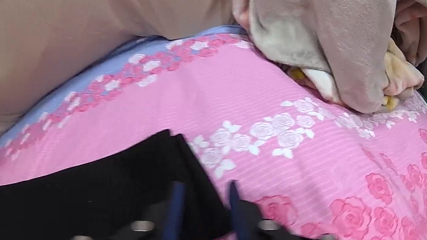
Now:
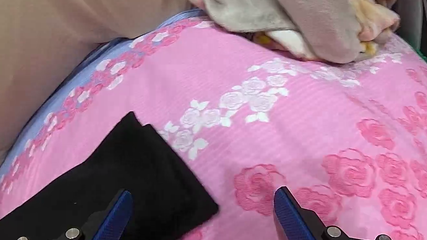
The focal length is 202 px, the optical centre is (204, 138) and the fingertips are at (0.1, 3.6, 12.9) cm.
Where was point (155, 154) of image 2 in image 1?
[188, 165]
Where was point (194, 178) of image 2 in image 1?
[216, 195]
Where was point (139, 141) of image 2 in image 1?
[177, 152]
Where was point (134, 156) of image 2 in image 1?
[168, 161]
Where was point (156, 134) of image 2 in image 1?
[186, 145]
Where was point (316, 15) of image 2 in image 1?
[351, 65]
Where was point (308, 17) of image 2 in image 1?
[343, 64]
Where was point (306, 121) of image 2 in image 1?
[324, 165]
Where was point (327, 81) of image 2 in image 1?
[347, 130]
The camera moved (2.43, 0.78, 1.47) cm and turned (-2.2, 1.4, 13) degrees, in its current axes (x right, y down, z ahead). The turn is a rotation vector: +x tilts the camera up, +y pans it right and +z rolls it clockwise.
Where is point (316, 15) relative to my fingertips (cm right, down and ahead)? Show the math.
In image 1: (351, 65)
Lens distortion: too large to triangulate
Depth: about 20.5 cm
Right of the camera: about 15.3 cm
Down from the camera: about -16.6 cm
Offset = (right, down, depth) - fingertips = (15.3, -16.6, 20.5) - (0.1, 3.6, 12.9) = (15.2, -20.2, 7.6) cm
If I closed now, would that point be between the fingertips? no
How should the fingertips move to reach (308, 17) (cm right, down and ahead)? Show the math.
In image 1: (343, 64)
Lens distortion: too large to triangulate
Depth: about 21.5 cm
Right of the camera: about 14.4 cm
Down from the camera: about -16.8 cm
Offset = (right, down, depth) - fingertips = (14.4, -16.8, 21.5) - (0.1, 3.6, 12.9) = (14.3, -20.4, 8.6) cm
If I closed now, would that point be between the fingertips? no
